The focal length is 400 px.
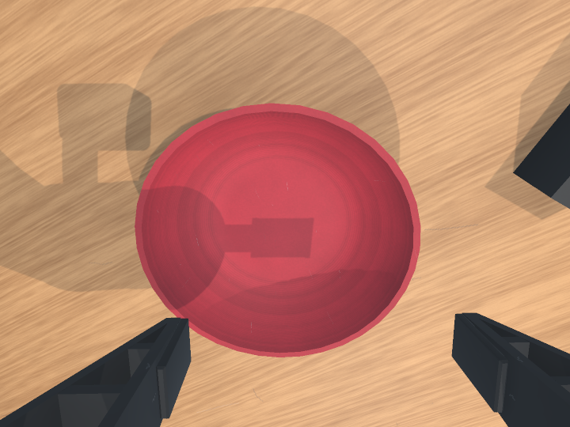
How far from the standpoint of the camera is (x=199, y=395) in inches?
10.17

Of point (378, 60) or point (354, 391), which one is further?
point (354, 391)

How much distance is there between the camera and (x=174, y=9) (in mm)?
168

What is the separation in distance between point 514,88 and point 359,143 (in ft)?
0.249

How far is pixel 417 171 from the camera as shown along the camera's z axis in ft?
0.631

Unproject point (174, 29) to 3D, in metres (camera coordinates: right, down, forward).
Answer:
(-0.047, -0.078, 0.171)

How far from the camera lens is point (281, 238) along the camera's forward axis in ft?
0.673

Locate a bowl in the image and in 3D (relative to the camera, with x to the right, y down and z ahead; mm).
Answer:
[278,230], at (-3, 9, 203)

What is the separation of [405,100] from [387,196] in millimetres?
44

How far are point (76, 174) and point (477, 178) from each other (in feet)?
0.640

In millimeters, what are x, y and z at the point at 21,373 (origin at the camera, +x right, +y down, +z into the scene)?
(-167, 102, 257)

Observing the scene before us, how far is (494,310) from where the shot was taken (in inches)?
8.75

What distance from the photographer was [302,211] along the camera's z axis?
0.652ft

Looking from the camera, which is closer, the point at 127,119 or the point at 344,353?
the point at 127,119

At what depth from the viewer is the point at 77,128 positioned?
0.625ft

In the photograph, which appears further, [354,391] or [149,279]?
[354,391]

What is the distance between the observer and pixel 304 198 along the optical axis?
196 mm

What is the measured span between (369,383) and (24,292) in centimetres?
21.0
